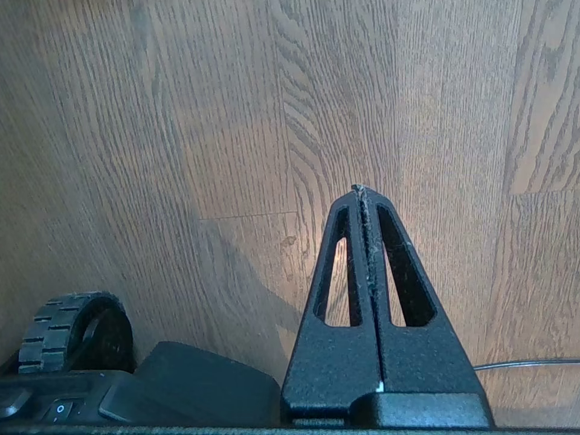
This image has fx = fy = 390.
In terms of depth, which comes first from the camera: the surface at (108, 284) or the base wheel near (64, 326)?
The base wheel near (64, 326).
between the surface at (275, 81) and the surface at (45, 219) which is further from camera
The surface at (45, 219).
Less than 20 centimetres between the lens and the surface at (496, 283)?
No.
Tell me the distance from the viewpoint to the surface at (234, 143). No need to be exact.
45 centimetres.
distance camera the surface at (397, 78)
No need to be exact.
40 centimetres.
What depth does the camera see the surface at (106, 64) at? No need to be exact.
43 centimetres.
